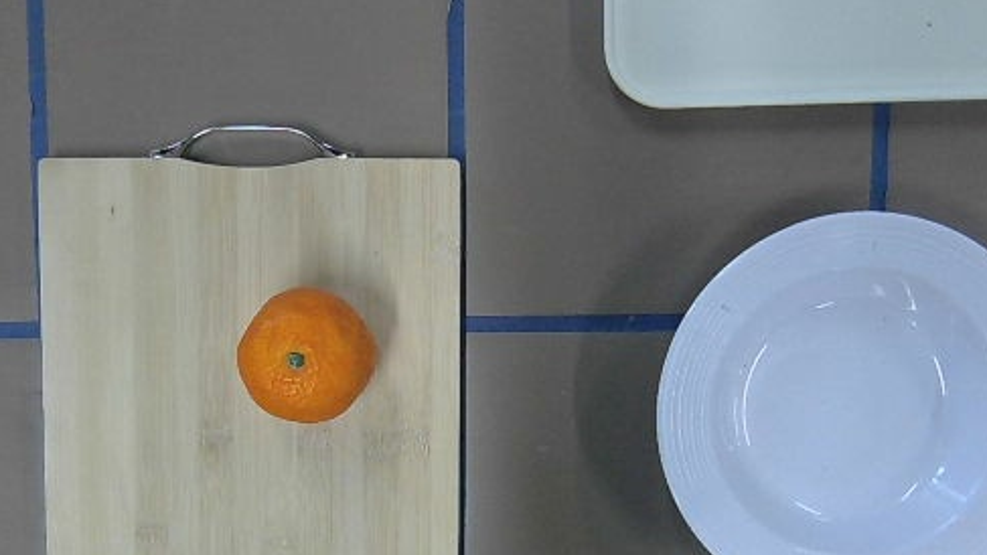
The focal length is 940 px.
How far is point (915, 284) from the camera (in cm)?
51.7
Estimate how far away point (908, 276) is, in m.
0.516
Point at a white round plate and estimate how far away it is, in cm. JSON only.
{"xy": [864, 412], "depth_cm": 54.1}
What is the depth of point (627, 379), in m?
0.552
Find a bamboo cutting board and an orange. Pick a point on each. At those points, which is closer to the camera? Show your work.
Bamboo cutting board: at (193, 503), depth: about 55.0 cm
Orange: at (309, 353), depth: about 47.3 cm
Compare the depths: 47.3 < 55.0
Closer: orange
